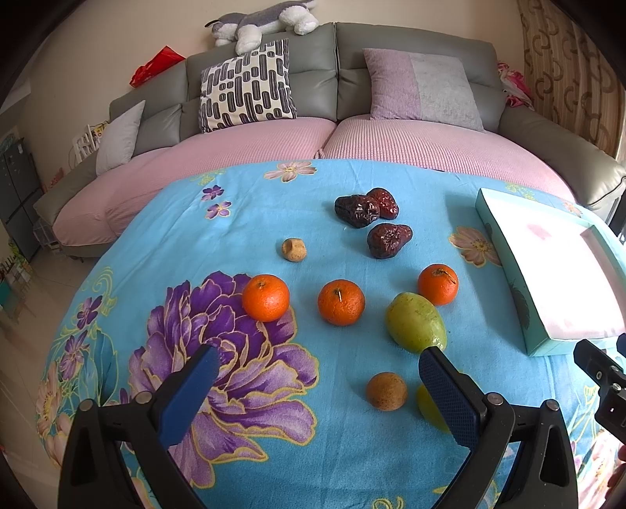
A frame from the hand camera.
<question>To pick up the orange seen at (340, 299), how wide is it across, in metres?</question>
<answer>Approx. 0.035 m.</answer>
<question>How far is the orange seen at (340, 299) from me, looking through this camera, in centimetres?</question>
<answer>Approx. 17.0 cm.</answer>
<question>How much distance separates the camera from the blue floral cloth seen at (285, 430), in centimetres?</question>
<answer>Approx. 13.1 cm.</answer>
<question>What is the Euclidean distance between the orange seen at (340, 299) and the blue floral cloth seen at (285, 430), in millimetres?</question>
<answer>Approx. 98 mm.</answer>
